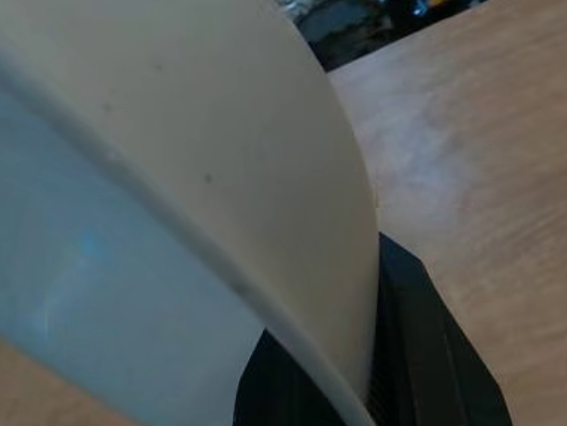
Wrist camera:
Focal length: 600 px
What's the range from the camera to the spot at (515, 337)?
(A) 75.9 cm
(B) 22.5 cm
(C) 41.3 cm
B
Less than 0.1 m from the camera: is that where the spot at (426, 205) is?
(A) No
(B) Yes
A
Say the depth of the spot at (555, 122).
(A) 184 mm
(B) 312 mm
B
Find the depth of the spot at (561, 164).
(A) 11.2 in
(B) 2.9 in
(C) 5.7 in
A
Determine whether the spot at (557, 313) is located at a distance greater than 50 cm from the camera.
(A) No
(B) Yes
A
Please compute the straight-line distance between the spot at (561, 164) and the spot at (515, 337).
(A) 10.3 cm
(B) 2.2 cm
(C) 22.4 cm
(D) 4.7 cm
A
